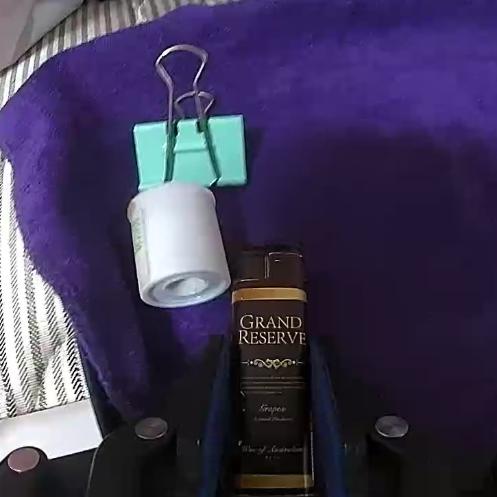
(1) Drawing a vertical line through the white tape roll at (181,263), how many of the brown Grand Reserve lighter and the white tape roll lie strictly to its left in the picture: one or none?
A. none
B. one
Solution: A
(2) Which side of the frame, left or right, would you cut away to lose the brown Grand Reserve lighter while keeping the white tape roll?
A. left
B. right
Solution: B
(3) Suppose the picture is shown in a mirror. Does the purple towel at (478,263) then appear on the right?
A. no
B. yes
Solution: A
